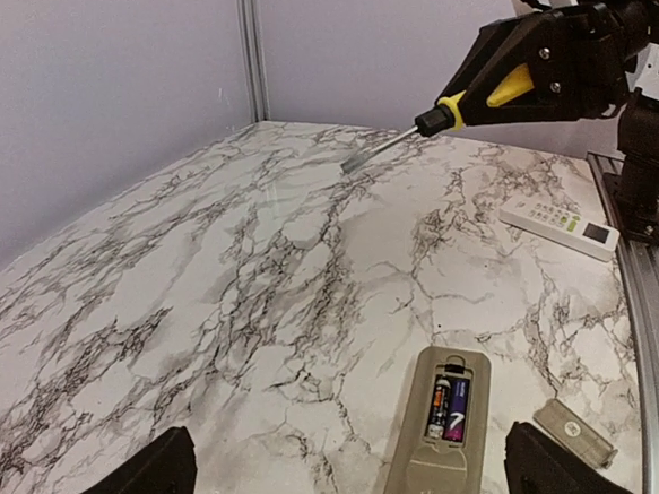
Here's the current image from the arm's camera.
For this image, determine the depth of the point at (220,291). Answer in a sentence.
The point at (220,291) sits about 338mm away.
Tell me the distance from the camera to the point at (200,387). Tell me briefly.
248mm, roughly.
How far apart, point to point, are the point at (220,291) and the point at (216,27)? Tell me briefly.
Somewhere around 640mm.
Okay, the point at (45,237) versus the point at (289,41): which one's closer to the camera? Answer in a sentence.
The point at (45,237) is the nearer one.
